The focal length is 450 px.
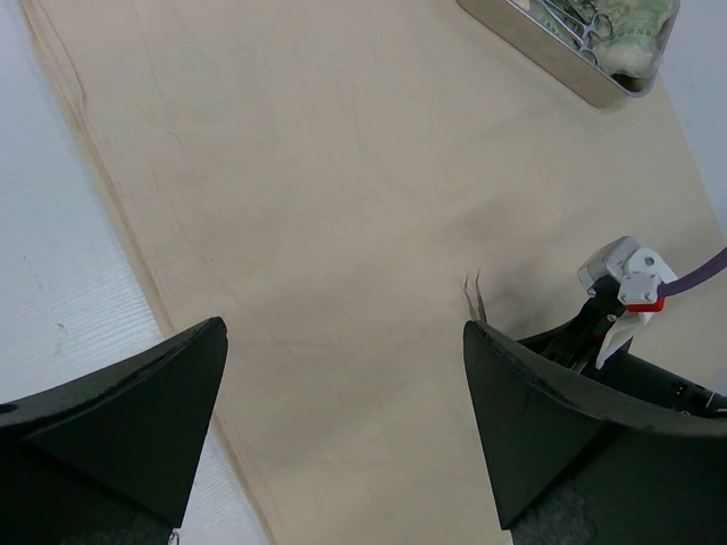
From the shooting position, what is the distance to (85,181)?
1.085 feet

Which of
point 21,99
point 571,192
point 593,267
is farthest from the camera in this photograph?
point 571,192

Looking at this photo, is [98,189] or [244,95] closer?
[98,189]

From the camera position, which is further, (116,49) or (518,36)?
(518,36)

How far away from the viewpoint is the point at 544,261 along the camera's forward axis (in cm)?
45.3

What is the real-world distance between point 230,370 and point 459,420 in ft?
0.69

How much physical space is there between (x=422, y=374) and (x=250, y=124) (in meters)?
0.26

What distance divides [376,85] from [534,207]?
0.20m

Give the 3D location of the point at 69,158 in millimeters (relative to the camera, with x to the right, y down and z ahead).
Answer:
(-216, -89, 328)

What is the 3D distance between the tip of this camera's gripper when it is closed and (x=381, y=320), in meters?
0.25

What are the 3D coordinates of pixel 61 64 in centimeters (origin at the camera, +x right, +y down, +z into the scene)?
(-22.4, -16.0, 33.1)

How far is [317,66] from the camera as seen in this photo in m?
0.39

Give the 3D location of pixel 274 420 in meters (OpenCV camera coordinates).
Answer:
(-0.070, 0.116, 0.360)

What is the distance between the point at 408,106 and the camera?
41.8cm

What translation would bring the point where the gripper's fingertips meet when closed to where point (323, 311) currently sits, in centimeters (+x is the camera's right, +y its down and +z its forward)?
(-2.7, 1.2, 23.0)

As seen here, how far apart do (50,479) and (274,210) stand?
319mm

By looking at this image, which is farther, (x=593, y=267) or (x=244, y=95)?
(x=244, y=95)

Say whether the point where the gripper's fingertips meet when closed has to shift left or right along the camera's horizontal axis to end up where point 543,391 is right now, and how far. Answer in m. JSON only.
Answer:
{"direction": "right", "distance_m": 0.040}

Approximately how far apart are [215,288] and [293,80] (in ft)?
0.63

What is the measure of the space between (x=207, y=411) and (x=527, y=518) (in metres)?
0.09

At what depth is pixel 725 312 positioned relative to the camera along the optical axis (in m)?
0.53

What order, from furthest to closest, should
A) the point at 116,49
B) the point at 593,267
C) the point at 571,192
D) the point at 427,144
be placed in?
the point at 571,192 → the point at 427,144 → the point at 116,49 → the point at 593,267

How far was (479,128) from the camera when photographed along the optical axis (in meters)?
0.44

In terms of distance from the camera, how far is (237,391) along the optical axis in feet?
1.16

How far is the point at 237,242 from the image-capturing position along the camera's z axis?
36.1 centimetres

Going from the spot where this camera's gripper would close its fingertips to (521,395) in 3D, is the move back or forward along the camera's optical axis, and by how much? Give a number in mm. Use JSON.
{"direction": "back", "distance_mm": 53}

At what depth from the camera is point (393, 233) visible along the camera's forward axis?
15.89 inches
